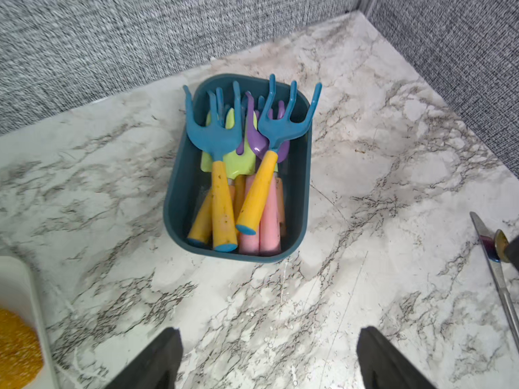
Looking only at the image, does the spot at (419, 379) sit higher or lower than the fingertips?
lower
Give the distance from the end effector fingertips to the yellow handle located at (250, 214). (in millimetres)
156
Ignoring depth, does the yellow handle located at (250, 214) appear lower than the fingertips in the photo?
no
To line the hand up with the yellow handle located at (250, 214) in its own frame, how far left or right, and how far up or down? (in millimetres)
left by 16, down by 29
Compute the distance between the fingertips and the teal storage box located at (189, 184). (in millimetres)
232
